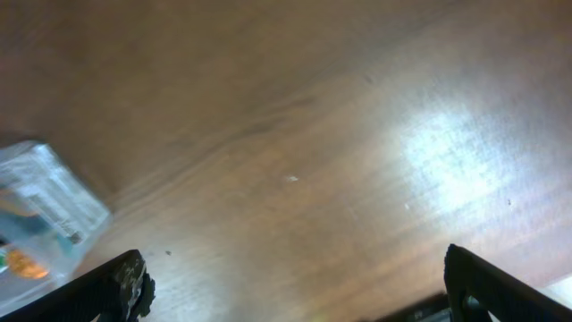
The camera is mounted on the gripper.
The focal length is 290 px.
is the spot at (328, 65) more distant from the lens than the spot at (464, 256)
Yes.
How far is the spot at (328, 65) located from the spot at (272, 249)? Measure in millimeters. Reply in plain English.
Roughly 217 millimeters.
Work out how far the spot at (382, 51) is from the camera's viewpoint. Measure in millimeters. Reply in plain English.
Maybe 262 millimeters.
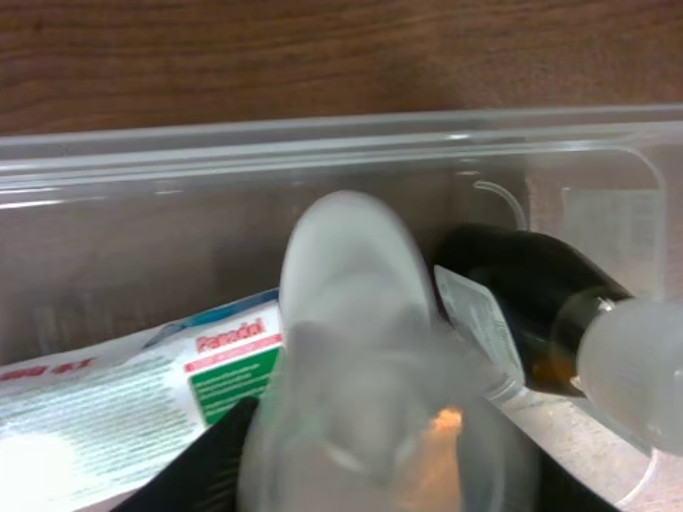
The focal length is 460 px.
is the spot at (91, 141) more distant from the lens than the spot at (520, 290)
Yes.
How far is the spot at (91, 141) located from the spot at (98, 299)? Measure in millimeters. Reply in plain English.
Roughly 61 millimeters.
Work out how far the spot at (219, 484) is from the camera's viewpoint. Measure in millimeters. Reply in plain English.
Maybe 69 millimeters.
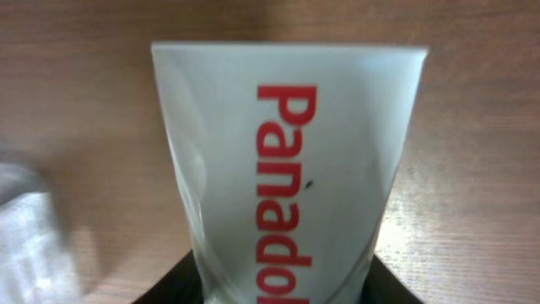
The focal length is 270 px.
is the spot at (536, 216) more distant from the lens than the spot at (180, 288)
Yes.
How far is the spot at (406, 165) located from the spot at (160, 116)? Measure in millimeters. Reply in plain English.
Roughly 131 millimeters.
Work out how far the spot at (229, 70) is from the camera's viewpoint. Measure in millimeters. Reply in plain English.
Maybe 50 millimeters.
